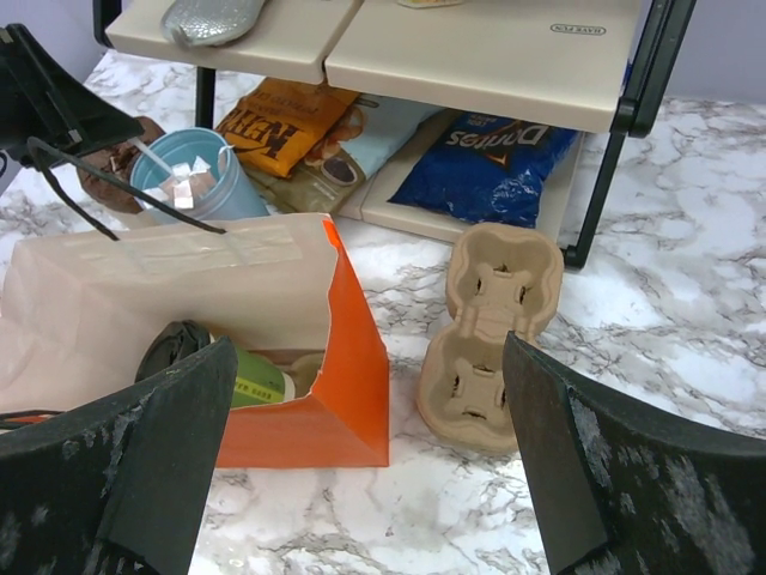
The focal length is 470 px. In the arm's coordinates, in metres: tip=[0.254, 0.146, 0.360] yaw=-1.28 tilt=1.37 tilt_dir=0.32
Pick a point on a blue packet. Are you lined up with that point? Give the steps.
Blue packet: pixel (485, 173)
Going straight down, the gripper lands at: (429, 479)
Offset right in the image ≈ 0.077 m
Offset up in the image ≈ 0.287 m
Image right, in the arm's axes = (cos(yaw), sin(yaw)) = (cos(-1.28), sin(-1.28)) = (0.287, -0.958)
Image up, in the arm's axes = (-sin(yaw), cos(yaw)) = (0.958, 0.287)
Move = offset right * image right + offset up * image up = 0.077 * (0.287, -0.958) + 0.287 * (0.958, 0.287) = (0.297, 0.009) m
Target = tip + move = (0.254, 0.146) + (0.297, 0.009) = (0.551, 0.155) m
Length of the move = sqrt(0.297^2 + 0.009^2) = 0.297 m
Lined up (within 0.02 m)? 0.297 >= 0.02, so no
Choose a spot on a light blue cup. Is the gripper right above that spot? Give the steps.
Light blue cup: pixel (232, 200)
Going straight down, the gripper lands at: (429, 479)
Offset right in the image ≈ -0.177 m
Offset up in the image ≈ 0.249 m
Image right, in the arm's axes = (cos(yaw), sin(yaw)) = (cos(-1.28), sin(-1.28)) = (0.287, -0.958)
Image up, in the arm's axes = (-sin(yaw), cos(yaw)) = (0.958, 0.287)
Move = offset right * image right + offset up * image up = -0.177 * (0.287, -0.958) + 0.249 * (0.958, 0.287) = (0.188, 0.241) m
Target = tip + move = (0.254, 0.146) + (0.188, 0.241) = (0.442, 0.387) m
Length of the move = sqrt(0.188^2 + 0.241^2) = 0.306 m
Lined up (within 0.02 m)? 0.306 >= 0.02, so no
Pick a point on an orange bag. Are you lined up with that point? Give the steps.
Orange bag: pixel (89, 300)
Going straight down, the gripper lands at: (429, 479)
Offset right in the image ≈ -0.240 m
Offset up in the image ≈ 0.108 m
Image right, in the arm's axes = (cos(yaw), sin(yaw)) = (cos(-1.28), sin(-1.28)) = (0.287, -0.958)
Image up, in the arm's axes = (-sin(yaw), cos(yaw)) = (0.958, 0.287)
Move = offset right * image right + offset up * image up = -0.240 * (0.287, -0.958) + 0.108 * (0.958, 0.287) = (0.035, 0.261) m
Target = tip + move = (0.254, 0.146) + (0.035, 0.261) = (0.289, 0.407) m
Length of the move = sqrt(0.035^2 + 0.261^2) = 0.263 m
Lined up (within 0.02 m)? 0.263 >= 0.02, so no
